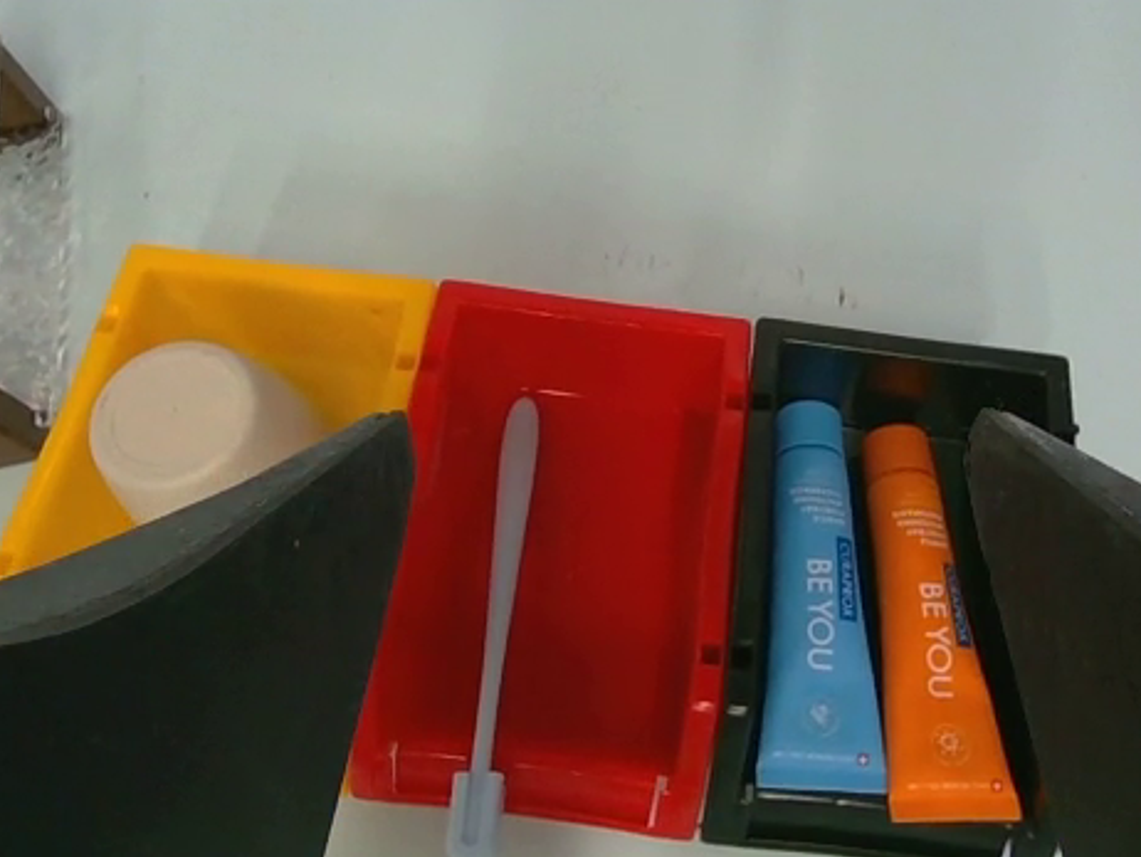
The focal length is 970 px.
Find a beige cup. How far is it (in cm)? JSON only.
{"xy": [193, 418], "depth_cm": 31.0}
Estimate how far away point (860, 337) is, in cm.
37.2
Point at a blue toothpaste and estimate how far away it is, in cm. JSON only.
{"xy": [818, 724], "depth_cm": 33.6}
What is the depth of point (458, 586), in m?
0.37
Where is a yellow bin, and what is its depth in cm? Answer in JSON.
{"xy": [342, 332], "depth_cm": 38.9}
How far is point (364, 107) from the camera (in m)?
0.50
